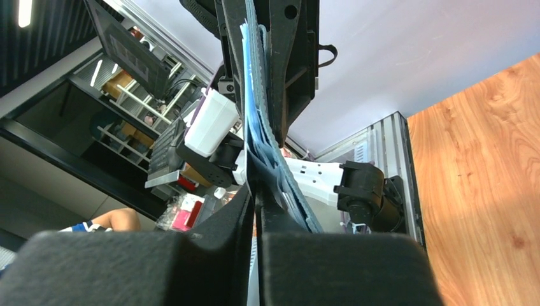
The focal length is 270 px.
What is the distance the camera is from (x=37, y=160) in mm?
3424

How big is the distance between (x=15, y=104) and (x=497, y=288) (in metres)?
4.501

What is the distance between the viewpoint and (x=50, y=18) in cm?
332.7

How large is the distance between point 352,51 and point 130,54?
0.519 meters

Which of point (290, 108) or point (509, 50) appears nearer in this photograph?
point (290, 108)

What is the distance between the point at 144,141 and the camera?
4511 millimetres

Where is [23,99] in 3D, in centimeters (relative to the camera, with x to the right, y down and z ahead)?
(-303.4, -65.1, 337.5)

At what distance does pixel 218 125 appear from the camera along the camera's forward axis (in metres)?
0.423

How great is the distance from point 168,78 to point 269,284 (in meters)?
0.663

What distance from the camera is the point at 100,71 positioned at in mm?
4144

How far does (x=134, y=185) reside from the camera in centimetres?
424.4

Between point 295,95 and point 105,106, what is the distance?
4.725m

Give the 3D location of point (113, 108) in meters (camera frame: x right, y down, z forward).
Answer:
(-2.369, -0.665, 4.173)

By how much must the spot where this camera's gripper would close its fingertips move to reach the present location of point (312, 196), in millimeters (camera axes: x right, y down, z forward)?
(85, 59, 333)

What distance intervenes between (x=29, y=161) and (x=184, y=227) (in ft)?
6.896

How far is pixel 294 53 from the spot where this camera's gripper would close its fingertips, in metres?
0.098

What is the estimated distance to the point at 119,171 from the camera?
4215 mm

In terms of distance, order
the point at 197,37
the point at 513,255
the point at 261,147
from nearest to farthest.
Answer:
the point at 261,147 → the point at 513,255 → the point at 197,37

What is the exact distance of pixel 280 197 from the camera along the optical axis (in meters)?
0.106

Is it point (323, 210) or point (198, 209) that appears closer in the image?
point (323, 210)

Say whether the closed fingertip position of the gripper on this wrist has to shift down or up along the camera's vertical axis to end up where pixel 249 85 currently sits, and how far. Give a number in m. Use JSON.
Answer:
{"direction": "up", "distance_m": 0.045}

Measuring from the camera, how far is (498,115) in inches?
18.81

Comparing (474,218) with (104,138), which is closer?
(474,218)

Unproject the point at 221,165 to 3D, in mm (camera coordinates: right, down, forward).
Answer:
(-84, 25, 498)

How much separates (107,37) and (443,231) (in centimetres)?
80.7

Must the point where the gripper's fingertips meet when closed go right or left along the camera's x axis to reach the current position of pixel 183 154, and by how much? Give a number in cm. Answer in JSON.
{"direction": "left", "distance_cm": 14.5}

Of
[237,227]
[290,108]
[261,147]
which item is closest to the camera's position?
[237,227]
